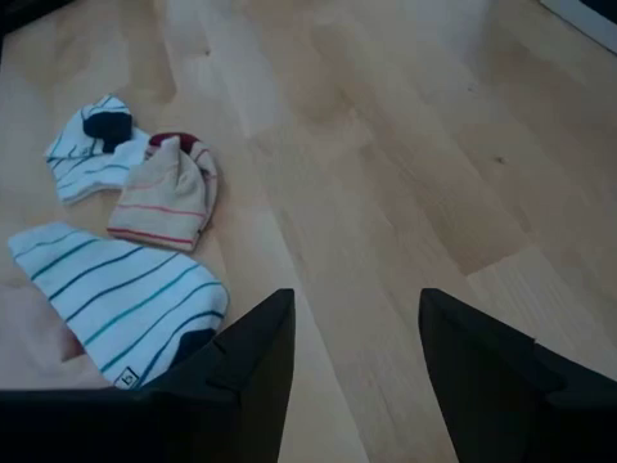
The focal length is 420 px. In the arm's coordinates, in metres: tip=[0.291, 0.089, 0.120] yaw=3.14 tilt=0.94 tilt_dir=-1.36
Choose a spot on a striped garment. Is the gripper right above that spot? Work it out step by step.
Striped garment: pixel (135, 296)
Spot straight below the gripper: (407, 395)
Offset right in the picture ≈ -0.154 m
Offset up in the picture ≈ 0.059 m
Picture right, in the arm's axes = (cos(yaw), sin(yaw)) = (cos(3.14), sin(3.14)) = (-1.000, 0.002)
Picture up, in the arm's axes = (-sin(yaw), cos(yaw)) = (-0.002, -1.000)
Move = offset right * picture right + offset up * picture up = -0.154 * (-1.000, 0.002) + 0.059 * (-0.002, -1.000) = (0.154, -0.059) m
Goal = tip + move = (0.291, 0.089) + (0.154, -0.059) = (0.445, 0.030) m
Length of the move = sqrt(0.154^2 + (-0.059)^2) = 0.165 m
Lined up (within 0.02 m)? 0.165 >= 0.02, so no
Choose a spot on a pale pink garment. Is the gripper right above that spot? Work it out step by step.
Pale pink garment: pixel (0, 345)
Spot straight below the gripper: (407, 395)
Offset right in the picture ≈ -0.272 m
Offset up in the picture ≈ 0.043 m
Picture right, in the arm's axes = (cos(yaw), sin(yaw)) = (cos(3.14), sin(3.14)) = (-1.000, 0.002)
Picture up, in the arm's axes = (-sin(yaw), cos(yaw)) = (-0.002, -1.000)
Move = offset right * picture right + offset up * picture up = -0.272 * (-1.000, 0.002) + 0.043 * (-0.002, -1.000) = (0.272, -0.044) m
Goal = tip + move = (0.291, 0.089) + (0.272, -0.044) = (0.563, 0.045) m
Length of the move = sqrt(0.272^2 + (-0.044)^2) = 0.276 m
Lined up (within 0.02 m)? 0.276 >= 0.02, so no
